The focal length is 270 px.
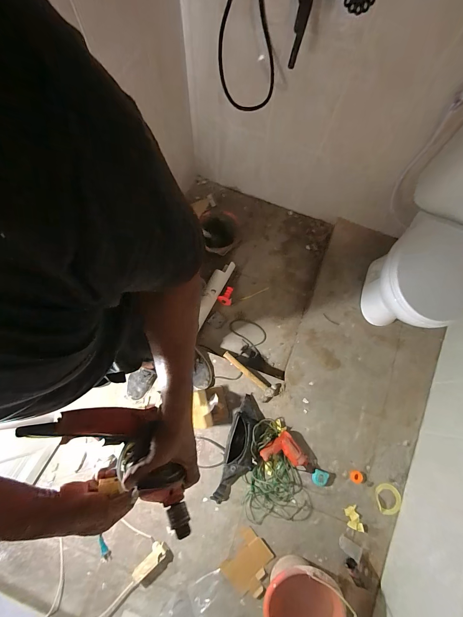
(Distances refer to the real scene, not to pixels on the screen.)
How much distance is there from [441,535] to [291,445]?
0.60 meters

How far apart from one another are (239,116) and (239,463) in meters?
1.61

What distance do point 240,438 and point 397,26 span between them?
63.57 inches

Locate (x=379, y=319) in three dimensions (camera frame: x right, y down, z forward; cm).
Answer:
(74.9, 6.7, 139.3)

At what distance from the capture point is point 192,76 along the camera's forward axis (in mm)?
1322

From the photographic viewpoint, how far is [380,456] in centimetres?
126.3

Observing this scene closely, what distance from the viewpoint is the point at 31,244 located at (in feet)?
0.92

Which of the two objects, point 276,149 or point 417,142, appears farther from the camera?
point 276,149

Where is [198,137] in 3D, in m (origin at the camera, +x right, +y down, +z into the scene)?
(-0.176, -0.896, 1.540)

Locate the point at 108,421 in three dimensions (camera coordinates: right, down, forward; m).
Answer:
(-0.198, 0.185, 0.423)

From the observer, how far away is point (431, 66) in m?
1.05

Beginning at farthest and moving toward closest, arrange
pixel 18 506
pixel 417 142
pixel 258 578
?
pixel 417 142
pixel 258 578
pixel 18 506

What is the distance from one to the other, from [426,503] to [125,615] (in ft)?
4.47

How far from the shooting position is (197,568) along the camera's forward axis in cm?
110.3

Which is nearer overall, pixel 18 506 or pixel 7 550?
pixel 18 506

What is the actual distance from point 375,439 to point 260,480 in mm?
575

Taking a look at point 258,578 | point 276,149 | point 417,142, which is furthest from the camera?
point 276,149

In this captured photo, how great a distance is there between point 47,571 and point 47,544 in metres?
0.10

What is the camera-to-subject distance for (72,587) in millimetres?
1087

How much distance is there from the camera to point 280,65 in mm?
1138

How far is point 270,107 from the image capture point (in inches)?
51.21

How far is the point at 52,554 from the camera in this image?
43.06 inches

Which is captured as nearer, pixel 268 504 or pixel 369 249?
pixel 268 504
